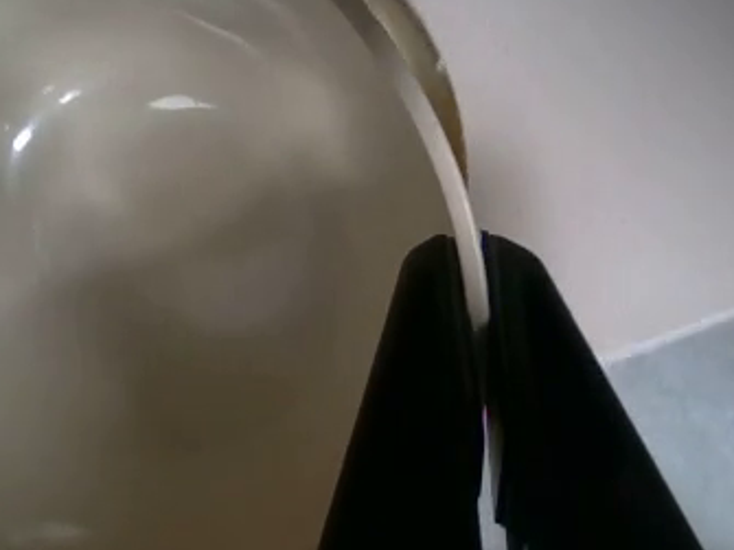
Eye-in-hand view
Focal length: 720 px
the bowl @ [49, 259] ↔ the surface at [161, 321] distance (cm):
3.1
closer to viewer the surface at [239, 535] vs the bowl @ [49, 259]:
surface at [239, 535]
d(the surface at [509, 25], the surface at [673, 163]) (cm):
5.9
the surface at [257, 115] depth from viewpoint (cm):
16.6
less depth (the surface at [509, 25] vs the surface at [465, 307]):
surface at [465, 307]
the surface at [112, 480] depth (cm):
17.1
